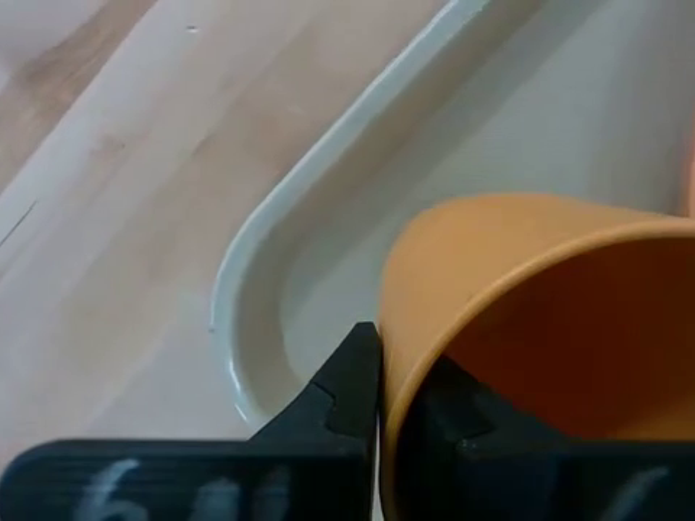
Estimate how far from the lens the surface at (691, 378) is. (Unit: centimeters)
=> 10.6 cm
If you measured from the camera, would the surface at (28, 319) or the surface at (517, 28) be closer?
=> The surface at (517, 28)
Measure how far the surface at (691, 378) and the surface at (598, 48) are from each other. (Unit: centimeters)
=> 10.8 cm
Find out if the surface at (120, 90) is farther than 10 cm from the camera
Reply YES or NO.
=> YES
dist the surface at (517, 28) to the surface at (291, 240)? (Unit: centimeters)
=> 10.3 cm
